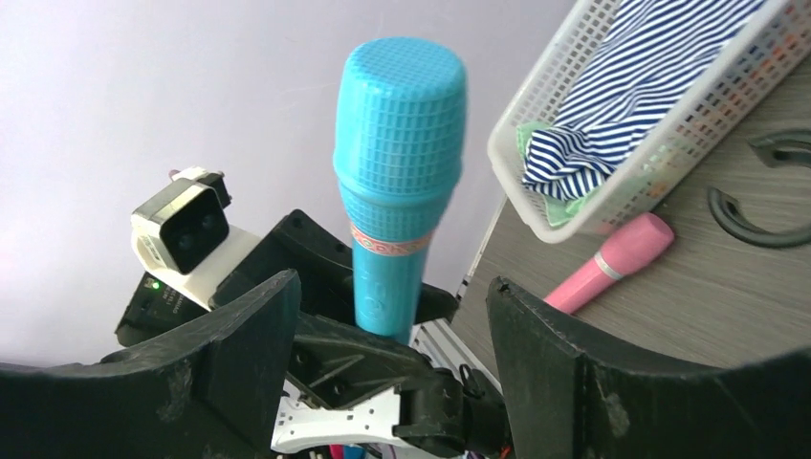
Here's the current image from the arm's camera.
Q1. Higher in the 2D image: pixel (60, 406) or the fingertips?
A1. The fingertips

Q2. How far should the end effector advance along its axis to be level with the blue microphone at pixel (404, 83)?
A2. 2.0 centimeters

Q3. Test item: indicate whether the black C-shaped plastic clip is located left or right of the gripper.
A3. Right

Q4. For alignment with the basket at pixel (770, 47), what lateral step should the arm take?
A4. 30.0 centimeters right

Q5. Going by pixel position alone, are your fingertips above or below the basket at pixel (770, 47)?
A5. Below

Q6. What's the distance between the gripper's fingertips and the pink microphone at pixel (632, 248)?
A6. 34.7 centimeters

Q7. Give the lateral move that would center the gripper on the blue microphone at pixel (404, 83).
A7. 0.4 centimeters right

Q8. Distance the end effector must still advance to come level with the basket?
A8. 24.3 centimeters

